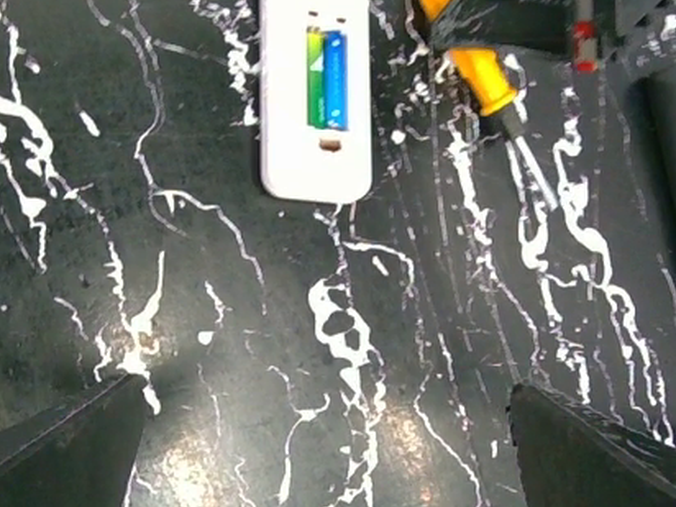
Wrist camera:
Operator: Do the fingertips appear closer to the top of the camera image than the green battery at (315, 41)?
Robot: No.
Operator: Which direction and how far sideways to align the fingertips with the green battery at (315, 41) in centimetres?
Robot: 0.6 centimetres to the left.
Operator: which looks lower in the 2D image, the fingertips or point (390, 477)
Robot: Point (390, 477).
